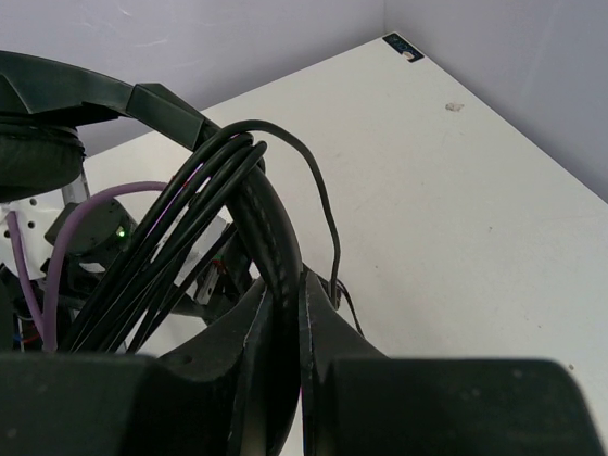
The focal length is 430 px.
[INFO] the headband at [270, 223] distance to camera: 12 cm
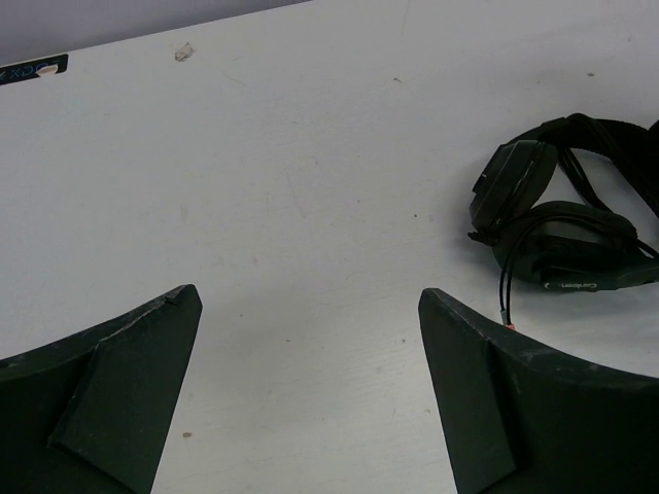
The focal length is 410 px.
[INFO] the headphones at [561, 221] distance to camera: 29 cm
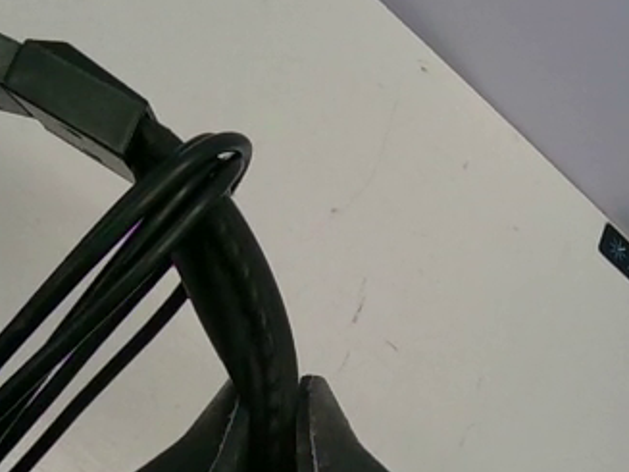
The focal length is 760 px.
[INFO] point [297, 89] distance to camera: 53 cm
